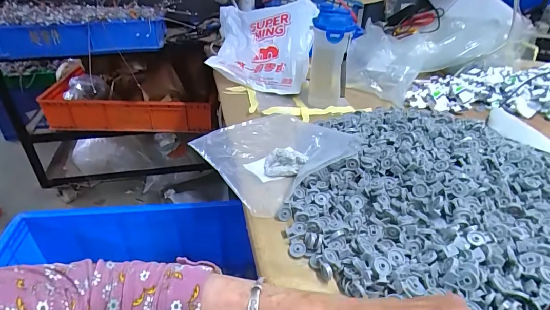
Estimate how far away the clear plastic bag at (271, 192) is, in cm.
56.4
